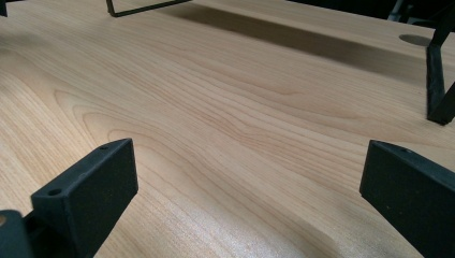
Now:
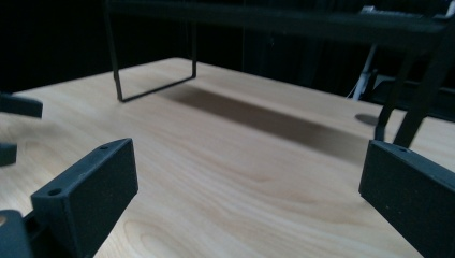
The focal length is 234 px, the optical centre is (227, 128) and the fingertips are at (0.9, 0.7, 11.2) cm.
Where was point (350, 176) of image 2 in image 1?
[402, 94]
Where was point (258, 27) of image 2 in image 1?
out of view
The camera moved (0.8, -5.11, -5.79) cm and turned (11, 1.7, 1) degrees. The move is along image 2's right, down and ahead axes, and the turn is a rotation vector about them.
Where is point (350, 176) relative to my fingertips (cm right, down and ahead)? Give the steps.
Match in image 1: (402, 94)
Lens distortion: small
Corrected for the turn = (402, 94) rotated by (-11, -1.7, -1) degrees = (389, 137)
Parallax in x = 389 - 350 = 39 px
Pixels from centre = 389 - 227 = 162 px
Depth = (focal length × move right - pixels from centre × move ahead) / parallax = (234 × 0.8 - 162 × (-5.79)) / 39 = (187.2 - (-937.98)) / 39 = 1125.18 / 39 = 28.9 cm
Right of the camera = (x - centre x) × depth / focal length = (350 - 227) × 28.9 / 234 = 15.2 cm
Down from the camera = (y - centre y) × depth / focal length = (176 - 128) × 28.9 / 234 = 5.9 cm
Offset = (right, down, depth) - fingertips = (15.2, 5.9, 28.9) - (0.9, 0.7, 11.2) = (14.3, 5.2, 17.7) cm
Between the fingers? no
